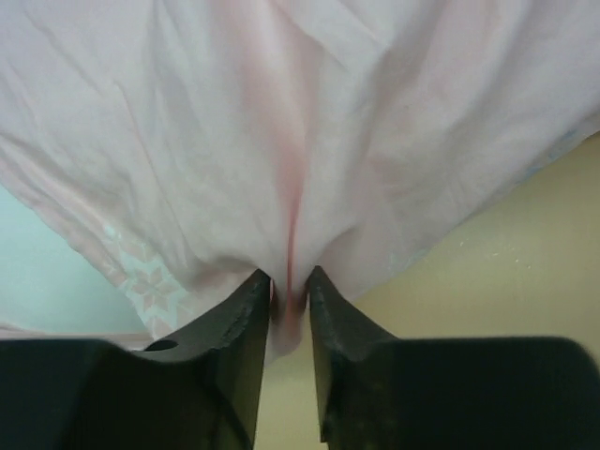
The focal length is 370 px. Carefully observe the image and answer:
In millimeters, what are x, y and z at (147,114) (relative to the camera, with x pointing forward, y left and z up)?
(191, 80, 58)

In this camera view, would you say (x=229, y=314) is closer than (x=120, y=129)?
Yes

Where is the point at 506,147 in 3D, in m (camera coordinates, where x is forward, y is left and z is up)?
(0.179, -0.100, 0.039)

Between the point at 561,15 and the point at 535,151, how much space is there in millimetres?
60

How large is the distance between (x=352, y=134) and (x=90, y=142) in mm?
141

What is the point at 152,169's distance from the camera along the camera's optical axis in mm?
192

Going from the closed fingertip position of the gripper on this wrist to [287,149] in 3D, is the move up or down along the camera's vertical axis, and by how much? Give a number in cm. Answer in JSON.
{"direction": "up", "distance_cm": 5.5}

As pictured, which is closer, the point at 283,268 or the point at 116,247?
the point at 283,268

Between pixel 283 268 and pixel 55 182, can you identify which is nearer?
pixel 283 268

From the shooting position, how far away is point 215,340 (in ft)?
0.255

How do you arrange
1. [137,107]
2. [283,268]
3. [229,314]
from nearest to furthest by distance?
1. [229,314]
2. [283,268]
3. [137,107]

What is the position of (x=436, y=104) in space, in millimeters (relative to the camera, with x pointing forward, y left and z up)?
(174, -63, 58)

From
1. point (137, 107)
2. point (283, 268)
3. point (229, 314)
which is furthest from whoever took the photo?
point (137, 107)

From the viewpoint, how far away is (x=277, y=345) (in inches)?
5.88

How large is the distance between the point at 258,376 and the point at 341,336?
0.056 metres

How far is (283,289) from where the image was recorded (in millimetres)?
144

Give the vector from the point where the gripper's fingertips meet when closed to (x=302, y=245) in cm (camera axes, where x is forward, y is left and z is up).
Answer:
(0.0, -0.5, 1.2)

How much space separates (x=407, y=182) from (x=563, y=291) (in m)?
0.198

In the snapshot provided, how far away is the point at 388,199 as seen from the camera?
0.589ft

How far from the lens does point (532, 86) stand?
17.2 cm

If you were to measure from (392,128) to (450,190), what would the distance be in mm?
43

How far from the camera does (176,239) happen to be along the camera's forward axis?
18.3cm

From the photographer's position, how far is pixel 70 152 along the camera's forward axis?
0.665ft

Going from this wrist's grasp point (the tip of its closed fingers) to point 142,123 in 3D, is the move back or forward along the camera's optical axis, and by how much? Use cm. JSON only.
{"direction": "forward", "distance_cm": 4.3}

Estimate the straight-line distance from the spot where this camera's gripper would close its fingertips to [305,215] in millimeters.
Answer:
26

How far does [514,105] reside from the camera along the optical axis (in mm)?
174

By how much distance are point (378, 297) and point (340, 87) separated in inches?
7.39
